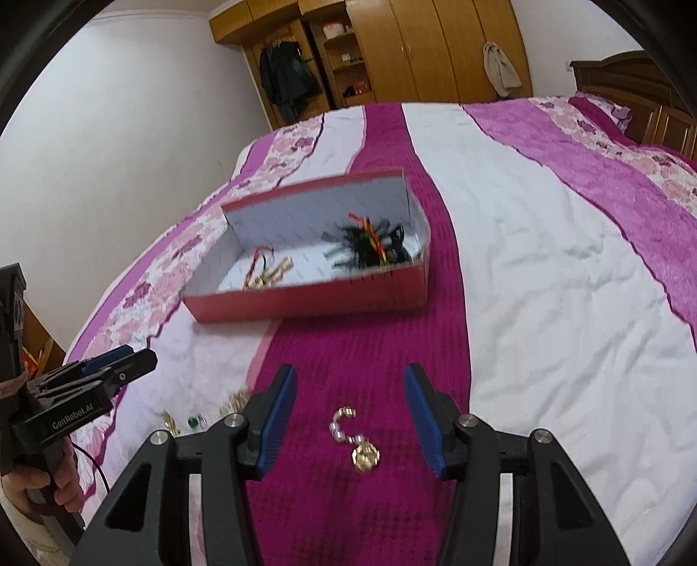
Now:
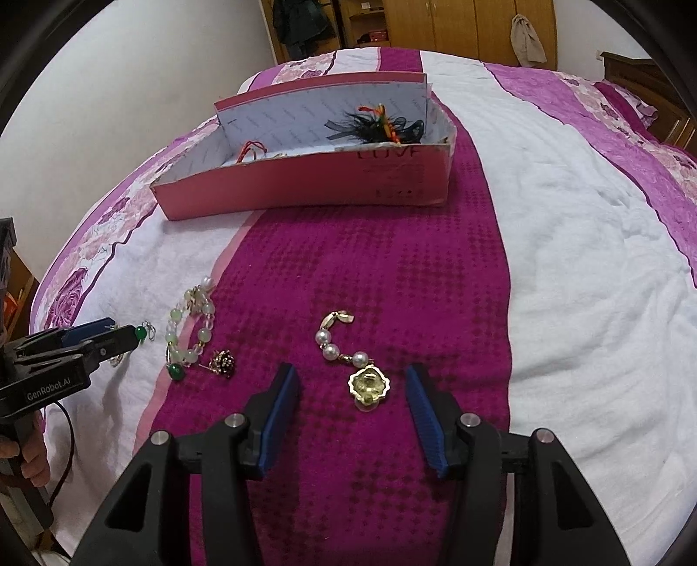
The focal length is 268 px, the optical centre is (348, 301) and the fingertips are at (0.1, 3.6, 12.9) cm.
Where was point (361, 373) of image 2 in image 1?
[360, 447]
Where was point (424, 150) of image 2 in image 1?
[402, 271]
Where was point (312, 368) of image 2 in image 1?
[328, 448]
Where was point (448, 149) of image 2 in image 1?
[422, 266]
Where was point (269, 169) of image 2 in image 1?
[282, 294]
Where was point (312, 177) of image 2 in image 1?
[316, 299]
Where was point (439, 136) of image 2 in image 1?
[418, 241]
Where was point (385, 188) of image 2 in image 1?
[374, 301]
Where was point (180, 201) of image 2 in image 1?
[206, 310]
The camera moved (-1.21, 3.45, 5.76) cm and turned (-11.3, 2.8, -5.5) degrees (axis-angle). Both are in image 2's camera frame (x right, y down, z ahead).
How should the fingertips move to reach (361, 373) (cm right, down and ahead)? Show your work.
In image 1: (360, 447)
Lens distortion: large, but it mostly cancels out here
With the camera's turn undone = (360, 447) rotated by (11.3, -2.8, 5.5) degrees = (336, 384)
Shift in x = 336 - 361 = -25 px
Pixels from centre = 336 - 348 = -12 px
Depth = (focal length · move right - pixels from centre · move ahead) / shift = (268 · (-1.21) - (-12) · 5.76) / (-25) = (-324.28 - (-69.12)) / (-25) = -255.16 / (-25) = 10.2 cm
Right of the camera = (x - centre x) · depth / focal length = (361 - 348) · 10.2 / 268 = 0.5 cm
Down from the camera = (y - centre y) · depth / focal length = (373 - 301) · 10.2 / 268 = 2.7 cm
From the fingertips = (right, down, depth) - fingertips = (0.5, 2.7, 10.2) - (0.1, 3.6, 12.9) = (0.4, -0.9, -2.7) cm
Would the fingertips close on that exact spot? maybe
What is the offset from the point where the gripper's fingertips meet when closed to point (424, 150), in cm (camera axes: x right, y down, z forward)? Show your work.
In image 1: (402, 271)
Lens distortion: too large to triangulate
Depth ≈ 14.7 cm
Right of the camera ≈ 4.9 cm
Down from the camera ≈ -9.7 cm
From the fingertips = (right, down, depth) - fingertips = (4.9, -9.7, 14.7) - (0.1, 3.6, 12.9) = (4.8, -13.3, 1.8) cm
Would the fingertips close on that exact spot? no
